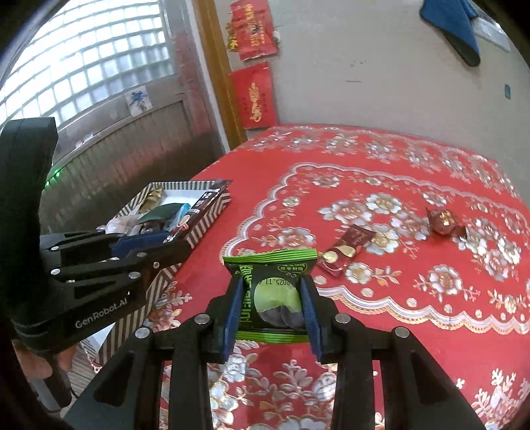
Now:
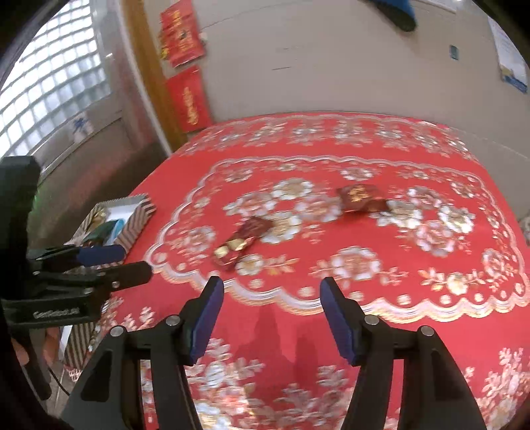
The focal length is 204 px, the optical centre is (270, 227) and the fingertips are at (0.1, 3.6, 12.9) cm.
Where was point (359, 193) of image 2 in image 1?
[448, 218]
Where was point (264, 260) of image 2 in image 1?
[371, 269]
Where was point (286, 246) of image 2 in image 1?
[389, 258]
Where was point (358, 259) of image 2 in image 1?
[448, 276]
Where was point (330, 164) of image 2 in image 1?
[411, 185]
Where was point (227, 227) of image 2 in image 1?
[328, 231]
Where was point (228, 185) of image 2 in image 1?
[316, 188]
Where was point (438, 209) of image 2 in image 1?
[497, 240]
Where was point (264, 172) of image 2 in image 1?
[352, 182]
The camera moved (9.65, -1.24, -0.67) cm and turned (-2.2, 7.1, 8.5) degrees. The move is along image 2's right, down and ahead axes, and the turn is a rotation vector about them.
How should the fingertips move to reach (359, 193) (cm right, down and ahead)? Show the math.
Match in image 1: (448, 218)
Lens distortion: too large to triangulate
Depth ≈ 22.3 cm
Right of the camera ≈ 10.6 cm
Down from the camera ≈ -4.1 cm
Offset = (right, down, depth) − fingertips = (10.6, -4.1, 22.3) − (0.1, 3.6, 12.9) = (10.5, -7.7, 9.4) cm
If I closed now, would that point be between the fingertips? no
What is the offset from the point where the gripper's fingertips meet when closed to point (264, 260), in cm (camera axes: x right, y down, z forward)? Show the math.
Match in image 1: (371, 269)
Lens distortion: too large to triangulate
Depth ≈ 22.0 cm
Right of the camera = (x − centre x) × depth ÷ focal length = (264 − 270) × 22.0 ÷ 204 = -0.6 cm
Down from the camera = (y − centre y) × depth ÷ focal length = (260 − 227) × 22.0 ÷ 204 = 3.6 cm
Offset = (right, down, depth) − fingertips = (-0.6, 3.6, 22.0) − (0.1, 3.6, 12.9) = (-0.7, 0.0, 9.1) cm
If I closed now, would that point be between the fingertips? no
